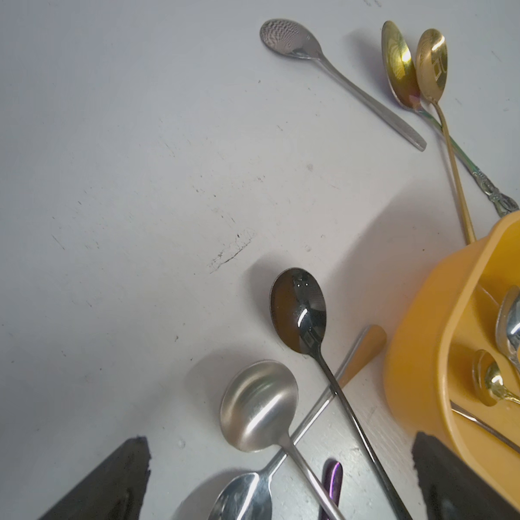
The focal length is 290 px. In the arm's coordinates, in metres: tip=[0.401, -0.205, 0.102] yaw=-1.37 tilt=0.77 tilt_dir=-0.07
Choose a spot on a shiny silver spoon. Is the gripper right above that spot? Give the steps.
Shiny silver spoon: at (244, 495)
Spot straight below the gripper: (234, 412)
Gap right in the picture ≈ 0.008 m
Gap up in the picture ≈ -0.042 m
Picture right, in the arm's axes = (cos(yaw), sin(yaw)) = (cos(-1.37), sin(-1.37)) = (0.199, -0.980)
Picture up, in the arm's axes = (-sin(yaw), cos(yaw)) = (0.980, 0.199)
Move = gap right · picture right + gap up · picture up = 0.008 · (0.199, -0.980) + (-0.042) · (0.980, 0.199) = (-0.040, -0.016) m
New position = tip + move = (0.401, -0.205) + (-0.040, -0.016) = (0.361, -0.221) m
Length of the move = √((-0.040)² + (-0.016)²) = 0.043 m
Lined up (within 0.02 m)? 0.043 ≥ 0.02, so no
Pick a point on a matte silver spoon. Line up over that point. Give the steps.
Matte silver spoon: at (257, 405)
Spot straight below the gripper: (234, 412)
Gap right in the picture ≈ 0.013 m
Gap up in the picture ≈ 0.003 m
Picture right, in the arm's axes = (cos(yaw), sin(yaw)) = (cos(-1.37), sin(-1.37)) = (0.199, -0.980)
Picture up, in the arm's axes = (-sin(yaw), cos(yaw)) = (0.980, 0.199)
Move = gap right · picture right + gap up · picture up = 0.013 · (0.199, -0.980) + 0.003 · (0.980, 0.199) = (0.006, -0.012) m
New position = tip + move = (0.401, -0.205) + (0.006, -0.012) = (0.407, -0.217) m
Length of the move = √(0.006² + (-0.012)²) = 0.013 m
Lined up before moving (within 0.02 m)? 0.013 < 0.02, so yes
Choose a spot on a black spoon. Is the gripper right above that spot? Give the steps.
Black spoon: at (299, 310)
Spot straight below the gripper: (234, 412)
Gap right in the picture ≈ 0.039 m
Gap up in the picture ≈ 0.054 m
Picture right, in the arm's axes = (cos(yaw), sin(yaw)) = (cos(-1.37), sin(-1.37)) = (0.199, -0.980)
Picture up, in the arm's axes = (-sin(yaw), cos(yaw)) = (0.980, 0.199)
Move = gap right · picture right + gap up · picture up = 0.039 · (0.199, -0.980) + 0.054 · (0.980, 0.199) = (0.061, -0.027) m
New position = tip + move = (0.401, -0.205) + (0.061, -0.027) = (0.462, -0.232) m
Length of the move = √(0.061² + (-0.027)²) = 0.067 m
Lined up (within 0.02 m)? 0.067 ≥ 0.02, so no
